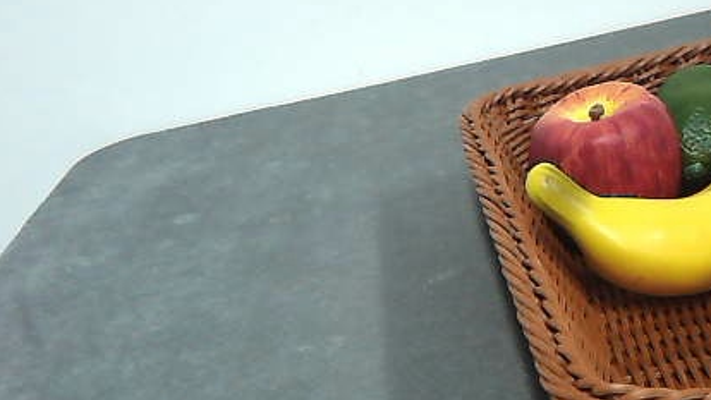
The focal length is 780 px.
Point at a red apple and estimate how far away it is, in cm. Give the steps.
Position in the image: (608, 134)
Edges: (531, 139), (679, 139)
Apparent span = 679 − 531 = 148 px
True span ≈ 6.5 cm
Distance from the camera = focal length × true span ÷ apparent span = 780 × 6.5 ÷ 148 = 34.3 cm
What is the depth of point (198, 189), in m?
0.57
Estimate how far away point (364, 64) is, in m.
0.69
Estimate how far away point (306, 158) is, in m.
0.59
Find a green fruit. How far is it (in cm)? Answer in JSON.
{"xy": [706, 96], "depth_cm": 37.8}
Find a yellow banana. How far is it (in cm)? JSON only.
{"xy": [687, 246], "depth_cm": 30.6}
